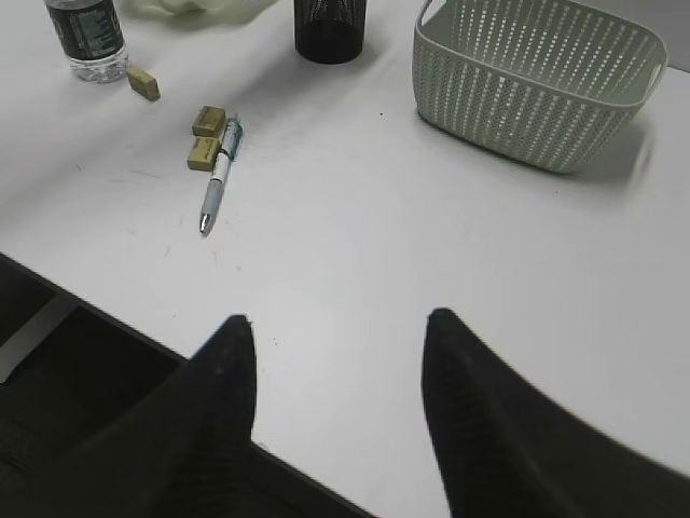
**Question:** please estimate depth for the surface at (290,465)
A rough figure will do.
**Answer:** 0.32m

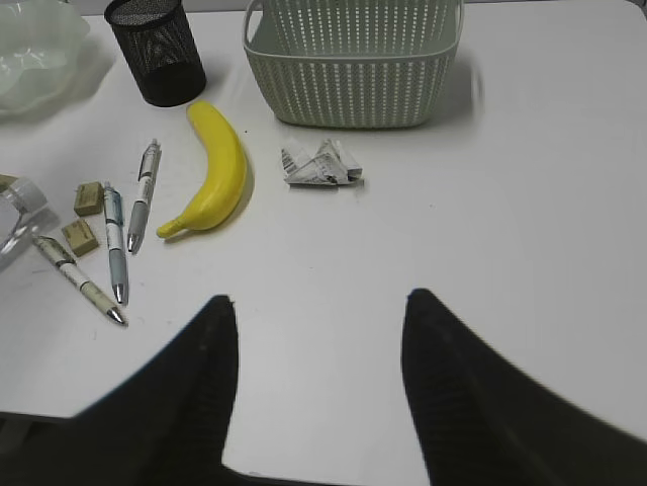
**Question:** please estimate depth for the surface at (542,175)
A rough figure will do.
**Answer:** 0.45m

